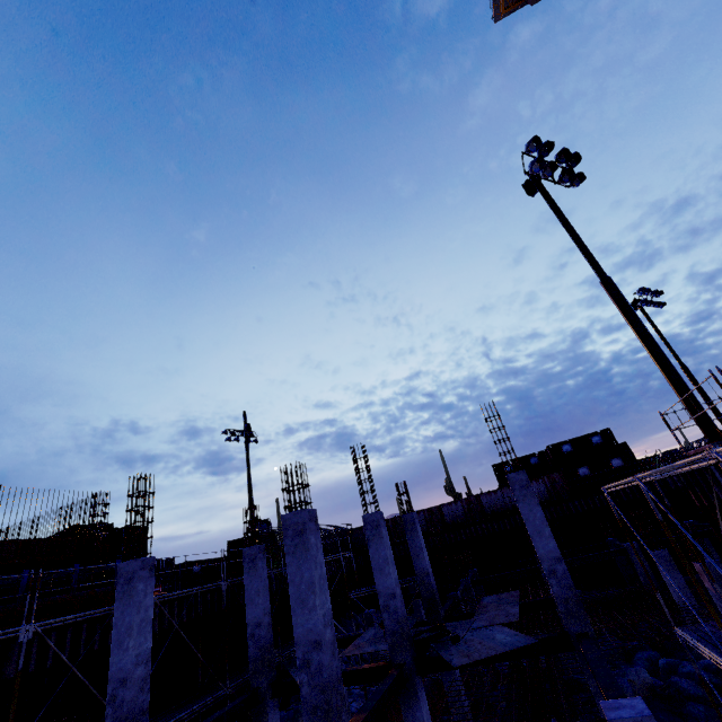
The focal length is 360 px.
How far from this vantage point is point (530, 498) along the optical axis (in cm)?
1086

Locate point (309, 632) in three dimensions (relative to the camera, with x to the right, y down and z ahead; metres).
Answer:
(-1.01, 5.35, 7.12)

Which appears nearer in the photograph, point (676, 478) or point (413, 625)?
point (413, 625)

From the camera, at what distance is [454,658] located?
977cm

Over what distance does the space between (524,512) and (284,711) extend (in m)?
18.1

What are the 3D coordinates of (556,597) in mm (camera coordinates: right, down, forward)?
(5312, 6414, 9797)

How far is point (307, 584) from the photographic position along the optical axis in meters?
7.47

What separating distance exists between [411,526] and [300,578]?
1003cm

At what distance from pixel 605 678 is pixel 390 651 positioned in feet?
19.9

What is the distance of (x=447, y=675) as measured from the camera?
14016mm

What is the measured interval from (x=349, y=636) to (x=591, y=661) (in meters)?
11.5

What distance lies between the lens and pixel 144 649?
8.73 metres

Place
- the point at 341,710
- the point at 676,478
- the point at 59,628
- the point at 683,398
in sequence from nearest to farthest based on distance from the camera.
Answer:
the point at 341,710 → the point at 683,398 → the point at 59,628 → the point at 676,478

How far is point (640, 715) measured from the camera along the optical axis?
202 inches

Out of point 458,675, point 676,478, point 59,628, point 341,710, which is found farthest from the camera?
point 676,478

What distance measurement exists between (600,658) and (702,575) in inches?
342

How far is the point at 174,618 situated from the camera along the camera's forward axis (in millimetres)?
15836

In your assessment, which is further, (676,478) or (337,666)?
(676,478)

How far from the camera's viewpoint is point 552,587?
9.91 meters

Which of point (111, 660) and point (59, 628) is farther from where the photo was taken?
point (59, 628)

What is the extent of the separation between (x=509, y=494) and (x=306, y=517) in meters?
32.4

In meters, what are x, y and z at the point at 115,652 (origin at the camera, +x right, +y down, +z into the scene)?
(-5.79, 6.89, 8.52)

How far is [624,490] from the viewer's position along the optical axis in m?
29.8
